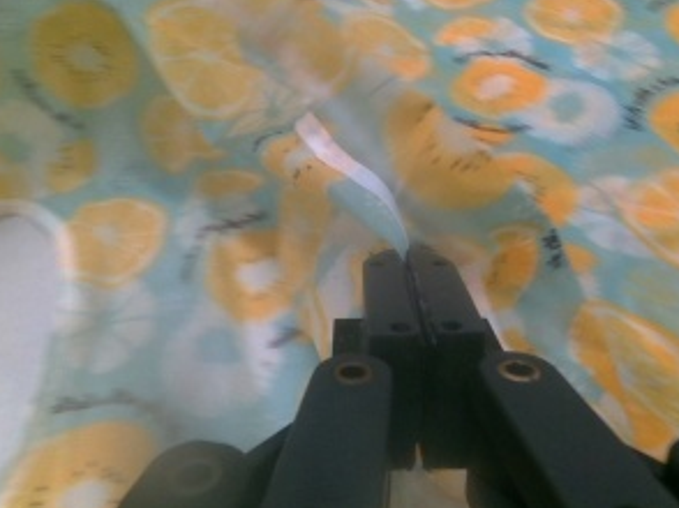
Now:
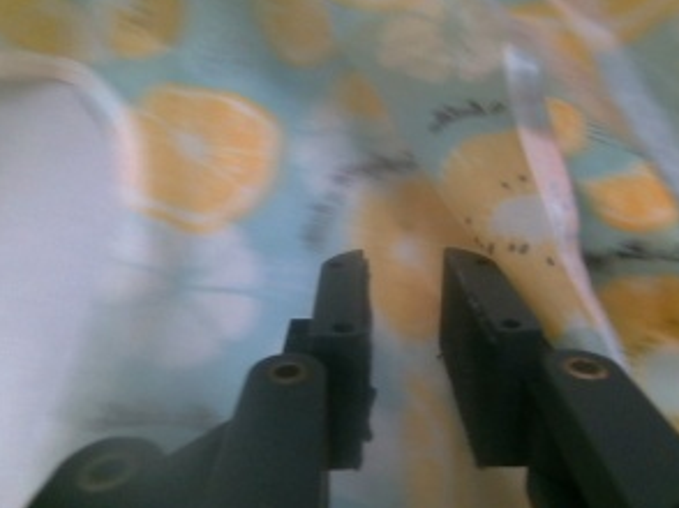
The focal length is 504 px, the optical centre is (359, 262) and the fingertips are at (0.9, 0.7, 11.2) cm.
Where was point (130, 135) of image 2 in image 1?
[65, 237]
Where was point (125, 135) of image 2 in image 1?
[62, 238]
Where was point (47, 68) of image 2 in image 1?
[4, 207]
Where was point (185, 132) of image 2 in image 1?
[103, 228]
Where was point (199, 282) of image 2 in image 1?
[116, 318]
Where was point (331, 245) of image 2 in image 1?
[196, 278]
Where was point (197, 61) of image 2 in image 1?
[109, 183]
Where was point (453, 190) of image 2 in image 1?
[287, 232]
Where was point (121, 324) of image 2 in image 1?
[68, 348]
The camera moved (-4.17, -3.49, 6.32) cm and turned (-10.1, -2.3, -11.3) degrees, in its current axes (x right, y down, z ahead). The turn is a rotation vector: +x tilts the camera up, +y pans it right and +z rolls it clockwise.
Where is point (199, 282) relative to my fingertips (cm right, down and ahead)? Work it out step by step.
Same point in image 1: (116, 318)
Lens distortion: small
Corrected for the turn = (116, 318) rotated by (10.1, 2.3, 11.3) degrees = (142, 183)
Shift in y = 183 - 282 = -99 px
Pixels from centre = 183 - 262 = -79 px
Depth = (focal length · move down - pixels from centre · move ahead) / shift = (504 · (-3.49) - (-79) · 6.32) / (-99) = (-1758.96 - (-499.28)) / (-99) = -1259.68 / (-99) = 12.7 cm
Right of the camera = (x - centre x) · depth / focal length = (199 - 359) · 12.7 / 504 = -4.0 cm
Down from the camera = (y - centre y) · depth / focal length = (282 - 262) · 12.7 / 504 = 0.5 cm
From the fingertips = (right, down, depth) - fingertips = (-4.0, 0.5, 12.7) - (0.9, 0.7, 11.2) = (-4.9, -0.2, 1.5) cm
Between the fingers? maybe
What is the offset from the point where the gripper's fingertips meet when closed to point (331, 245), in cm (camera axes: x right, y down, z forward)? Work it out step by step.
Same point in image 1: (196, 278)
Lens distortion: small
Corrected for the turn = (196, 278) rotated by (10.1, 2.3, 11.3) degrees = (224, 159)
Shift in x = 224 - 331 = -107 px
Pixels from centre = 224 - 359 = -135 px
Depth = (focal length · move right - pixels from centre · move ahead) / shift = (504 · (-4.17) - (-135) · 6.32) / (-107) = (-2101.68 - (-853.2)) / (-107) = -1248.48 / (-107) = 11.7 cm
Right of the camera = (x - centre x) · depth / focal length = (331 - 359) · 11.7 / 504 = -0.6 cm
Down from the camera = (y - centre y) · depth / focal length = (245 - 262) · 11.7 / 504 = -0.4 cm
From the fingertips = (right, down, depth) - fingertips = (-0.6, -0.4, 11.7) - (0.9, 0.7, 11.2) = (-1.5, -1.1, 0.5) cm
Between the fingers? maybe
